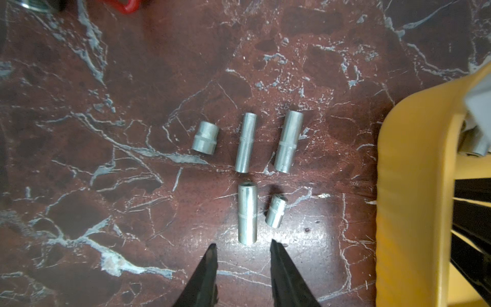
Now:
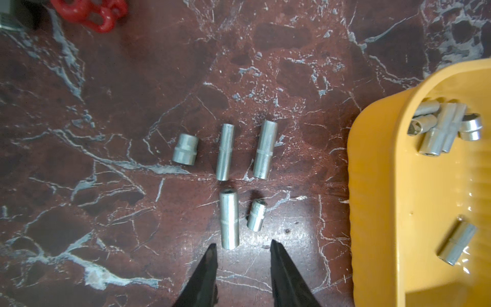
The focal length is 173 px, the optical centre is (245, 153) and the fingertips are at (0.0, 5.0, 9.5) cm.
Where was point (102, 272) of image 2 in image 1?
[118, 259]
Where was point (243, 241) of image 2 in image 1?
[260, 237]
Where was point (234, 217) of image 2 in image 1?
[253, 212]
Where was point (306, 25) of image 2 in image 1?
[338, 9]
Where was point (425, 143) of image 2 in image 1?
[466, 143]
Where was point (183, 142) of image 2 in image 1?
[204, 130]
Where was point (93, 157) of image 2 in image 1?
[113, 142]
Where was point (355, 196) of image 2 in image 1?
[384, 197]
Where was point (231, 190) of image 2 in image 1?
[250, 183]
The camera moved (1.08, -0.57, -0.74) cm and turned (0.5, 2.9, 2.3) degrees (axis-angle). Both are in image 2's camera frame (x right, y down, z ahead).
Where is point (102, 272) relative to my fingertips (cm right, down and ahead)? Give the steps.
Match in image 1: (118, 259)
Lens distortion: small
With the camera's turn undone = (118, 259) rotated by (-0.5, -2.9, -2.3) degrees = (108, 271)
Parallax in x = 108 - 102 = 6 px, too small to triangulate
Depth by eye ≈ 15.9 cm
Right of the camera ≈ -13.2 cm
Down from the camera ≈ 10.4 cm
From the fingertips = (right, down, depth) - fingertips = (-13.2, 10.4, 15.9) - (0.0, 5.0, 9.5) = (-13.2, 5.4, 6.4) cm
Between the fingers? no
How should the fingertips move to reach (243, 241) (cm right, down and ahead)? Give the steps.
Match in image 1: (260, 237)
Lens distortion: small
With the camera's turn undone = (260, 237) rotated by (-0.5, -2.9, -2.3) degrees = (255, 238)
Parallax in x = 255 - 243 = 12 px
Pixels from centre = 255 - 245 = 10 px
Depth = (focal length × move right - pixels from centre × move ahead) / parallax = (173 × 1.08 - 10 × (-0.74)) / 12 = (186.84 - (-7.4)) / 12 = 194.24 / 12 = 16.2 cm
Right of the camera ≈ -0.2 cm
Down from the camera ≈ 7.8 cm
From the fingertips = (right, down, depth) - fingertips = (-0.2, 7.8, 16.2) - (0.0, 5.0, 9.5) = (-0.2, 2.8, 6.7) cm
Between the fingers? no
